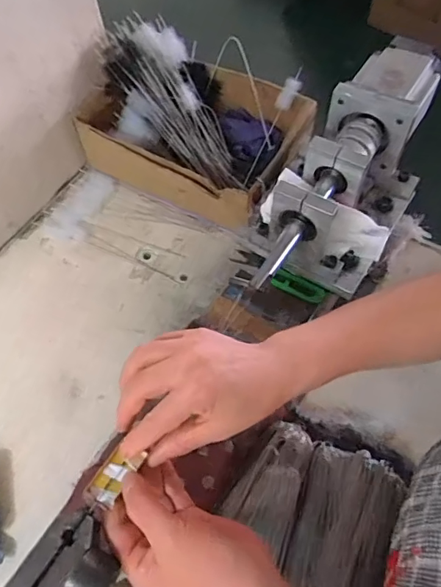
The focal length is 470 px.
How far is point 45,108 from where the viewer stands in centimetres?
61.0

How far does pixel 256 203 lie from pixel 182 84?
0.725ft

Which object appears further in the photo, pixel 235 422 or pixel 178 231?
pixel 178 231

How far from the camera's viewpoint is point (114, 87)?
2.135 feet

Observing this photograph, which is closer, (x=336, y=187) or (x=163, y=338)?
(x=163, y=338)

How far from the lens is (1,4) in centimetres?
50.3

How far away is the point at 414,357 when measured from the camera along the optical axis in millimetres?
415

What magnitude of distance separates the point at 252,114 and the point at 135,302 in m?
0.331

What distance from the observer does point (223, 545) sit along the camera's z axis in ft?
1.042

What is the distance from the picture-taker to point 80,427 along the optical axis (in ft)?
1.717

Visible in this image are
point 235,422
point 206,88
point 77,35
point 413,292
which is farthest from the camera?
point 206,88

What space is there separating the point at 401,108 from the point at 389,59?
0.081m

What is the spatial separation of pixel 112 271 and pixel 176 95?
26.3cm

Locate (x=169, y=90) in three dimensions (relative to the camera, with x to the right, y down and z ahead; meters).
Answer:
(-0.072, -0.286, 0.662)

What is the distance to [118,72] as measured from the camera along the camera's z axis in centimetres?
63.3

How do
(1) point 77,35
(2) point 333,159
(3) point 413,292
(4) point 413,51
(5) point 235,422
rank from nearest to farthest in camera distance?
(5) point 235,422, (3) point 413,292, (2) point 333,159, (4) point 413,51, (1) point 77,35

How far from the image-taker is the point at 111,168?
67.8 cm

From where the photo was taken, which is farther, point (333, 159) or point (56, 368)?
point (56, 368)

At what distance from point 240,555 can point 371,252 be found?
0.338 meters

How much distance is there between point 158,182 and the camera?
637mm

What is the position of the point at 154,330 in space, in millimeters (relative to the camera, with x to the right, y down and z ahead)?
(-83, 46, 582)

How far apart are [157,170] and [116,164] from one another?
83 millimetres

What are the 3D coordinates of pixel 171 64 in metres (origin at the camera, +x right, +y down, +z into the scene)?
(-0.071, -0.325, 0.667)
